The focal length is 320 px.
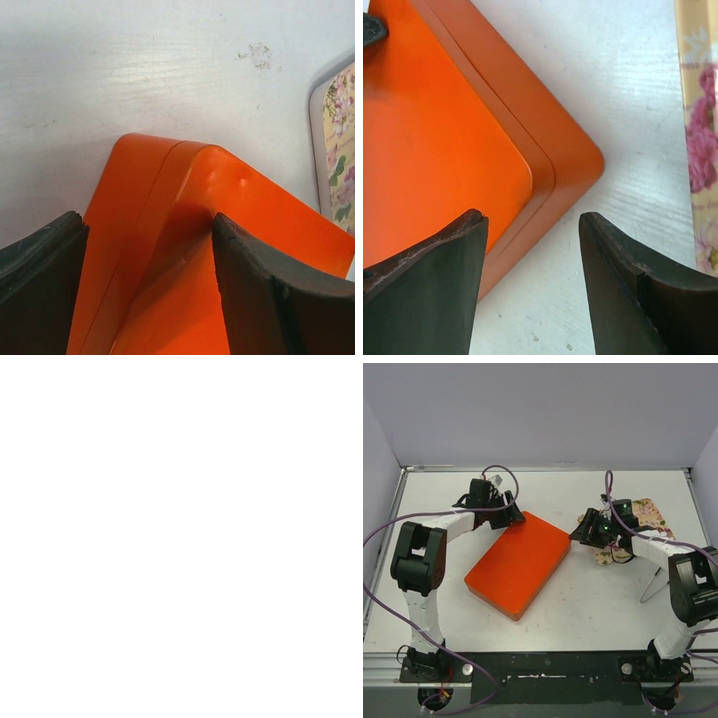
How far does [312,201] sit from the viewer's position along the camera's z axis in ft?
1.106

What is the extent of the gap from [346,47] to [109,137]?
0.269 metres

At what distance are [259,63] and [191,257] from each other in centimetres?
17.0

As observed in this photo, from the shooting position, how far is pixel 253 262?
0.088 meters

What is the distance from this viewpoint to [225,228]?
0.122 m

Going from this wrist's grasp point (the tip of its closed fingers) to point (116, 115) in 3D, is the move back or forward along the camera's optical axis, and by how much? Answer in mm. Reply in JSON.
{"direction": "forward", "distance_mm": 32}

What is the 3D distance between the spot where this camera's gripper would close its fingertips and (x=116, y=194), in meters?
0.023

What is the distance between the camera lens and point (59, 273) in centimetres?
11.0

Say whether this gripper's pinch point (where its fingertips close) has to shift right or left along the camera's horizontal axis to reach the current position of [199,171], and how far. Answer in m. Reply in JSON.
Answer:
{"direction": "right", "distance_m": 0.024}

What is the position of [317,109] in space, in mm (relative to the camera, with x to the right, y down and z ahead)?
(126, -62, 299)

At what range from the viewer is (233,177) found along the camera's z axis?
149 millimetres

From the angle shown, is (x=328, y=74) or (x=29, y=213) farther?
(x=328, y=74)

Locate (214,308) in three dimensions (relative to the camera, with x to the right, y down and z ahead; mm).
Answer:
(19, 66, 161)

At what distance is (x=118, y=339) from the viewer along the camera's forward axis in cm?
13.1

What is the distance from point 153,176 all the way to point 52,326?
0.073 metres

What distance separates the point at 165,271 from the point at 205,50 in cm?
14.7

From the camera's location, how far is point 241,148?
0.253m

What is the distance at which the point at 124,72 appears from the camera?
17.8 centimetres

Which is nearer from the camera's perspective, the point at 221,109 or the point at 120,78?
the point at 120,78

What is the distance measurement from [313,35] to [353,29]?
6.9 cm

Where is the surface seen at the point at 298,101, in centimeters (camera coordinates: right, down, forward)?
(10.6, -6.7, 29.0)

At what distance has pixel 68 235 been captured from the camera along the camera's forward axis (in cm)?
12.1

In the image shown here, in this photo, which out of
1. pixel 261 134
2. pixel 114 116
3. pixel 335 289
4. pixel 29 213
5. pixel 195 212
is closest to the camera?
pixel 335 289

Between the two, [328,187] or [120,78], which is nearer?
[120,78]

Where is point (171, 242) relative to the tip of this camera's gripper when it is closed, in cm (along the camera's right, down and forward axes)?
(1.3, 0.9, -1.3)

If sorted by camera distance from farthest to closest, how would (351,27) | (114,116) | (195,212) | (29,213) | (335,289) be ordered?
1. (351,27)
2. (114,116)
3. (29,213)
4. (195,212)
5. (335,289)

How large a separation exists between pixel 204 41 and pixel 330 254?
0.563 feet
